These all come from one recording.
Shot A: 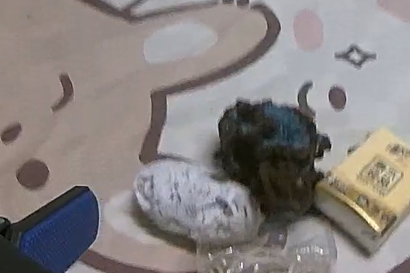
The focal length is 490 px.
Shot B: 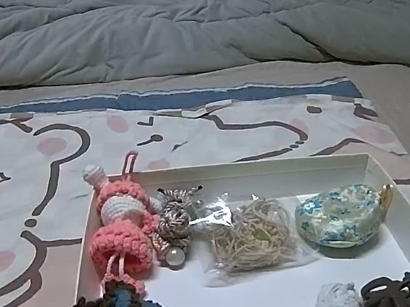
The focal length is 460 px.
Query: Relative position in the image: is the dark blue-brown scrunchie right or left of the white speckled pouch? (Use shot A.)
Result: right
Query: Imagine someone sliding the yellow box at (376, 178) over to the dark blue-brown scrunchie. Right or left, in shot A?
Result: left
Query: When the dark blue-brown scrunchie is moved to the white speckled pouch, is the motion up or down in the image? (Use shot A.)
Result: down
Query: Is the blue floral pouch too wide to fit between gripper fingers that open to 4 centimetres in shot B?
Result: yes
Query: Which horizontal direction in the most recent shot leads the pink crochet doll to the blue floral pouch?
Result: right
